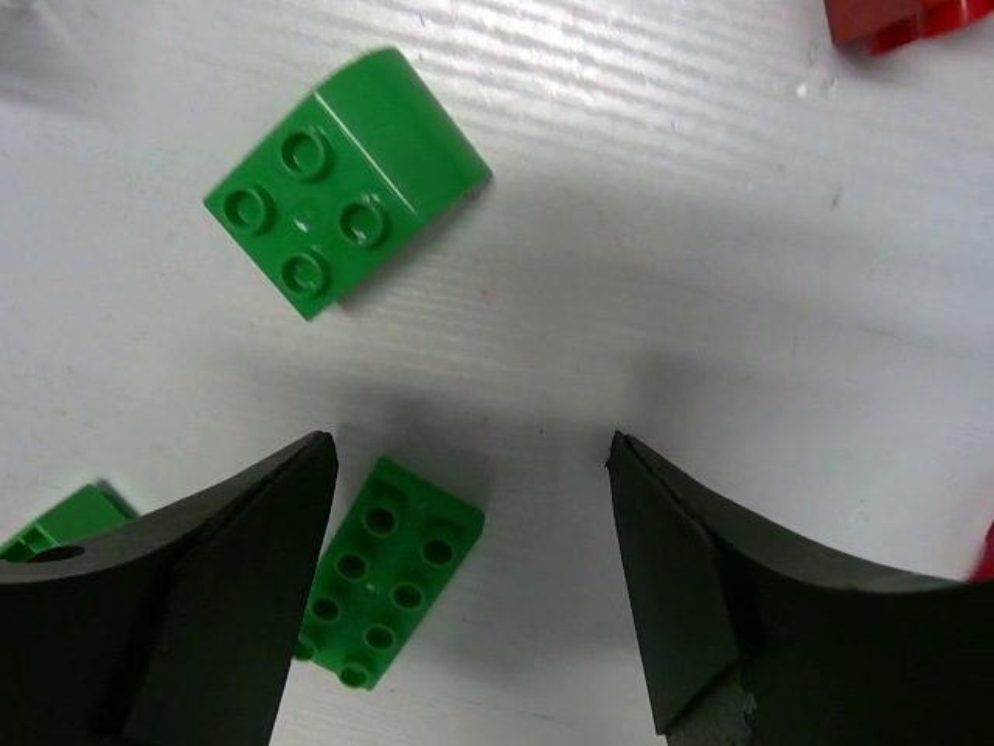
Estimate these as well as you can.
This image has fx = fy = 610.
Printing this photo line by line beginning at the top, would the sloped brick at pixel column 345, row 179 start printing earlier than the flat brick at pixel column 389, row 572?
yes
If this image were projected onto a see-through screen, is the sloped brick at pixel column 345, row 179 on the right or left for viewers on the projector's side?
left
